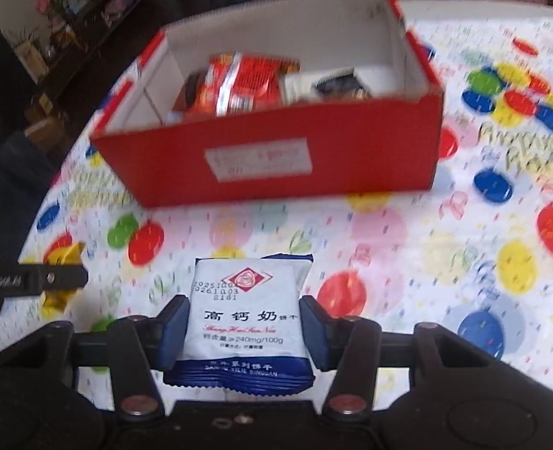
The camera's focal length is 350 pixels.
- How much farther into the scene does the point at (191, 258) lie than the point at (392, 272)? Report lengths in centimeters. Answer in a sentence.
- Along the optical axis, the point at (191, 258) is offset behind the point at (392, 272) by 5.0 cm.
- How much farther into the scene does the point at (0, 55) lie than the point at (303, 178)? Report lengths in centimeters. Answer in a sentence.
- Along the optical axis, the point at (0, 55) is offset behind the point at (303, 178) by 126.2 cm.
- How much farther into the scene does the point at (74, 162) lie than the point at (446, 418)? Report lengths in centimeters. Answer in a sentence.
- Along the optical axis, the point at (74, 162) is offset behind the point at (446, 418) by 39.7 cm.
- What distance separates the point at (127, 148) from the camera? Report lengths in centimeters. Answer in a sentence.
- Looking through the camera, the point at (127, 148) is about 26.9 cm away.
